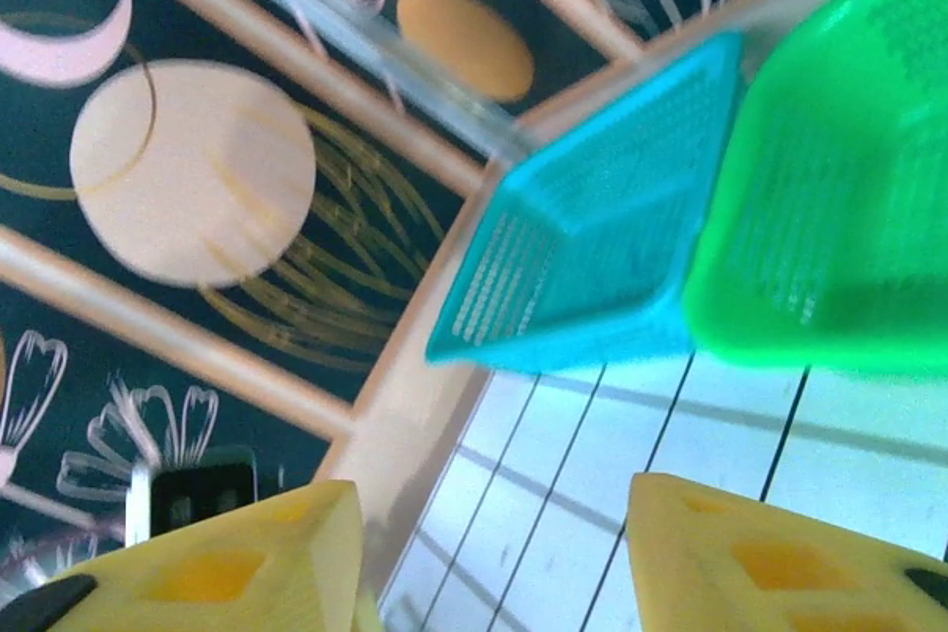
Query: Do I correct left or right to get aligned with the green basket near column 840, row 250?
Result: right
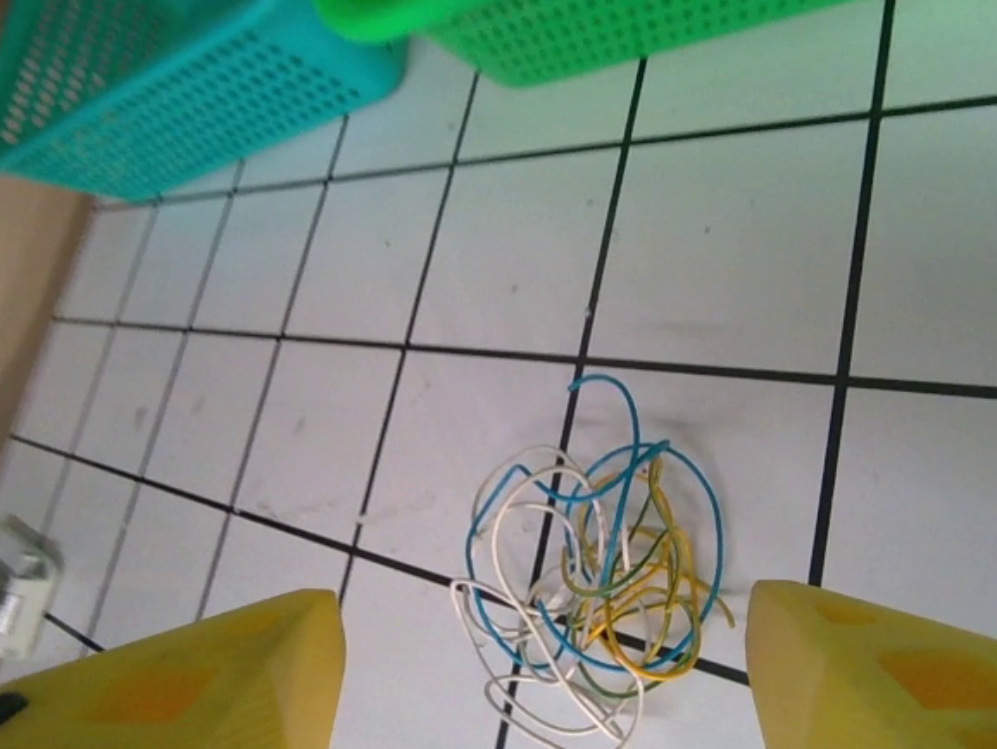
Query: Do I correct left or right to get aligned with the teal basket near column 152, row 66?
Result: left
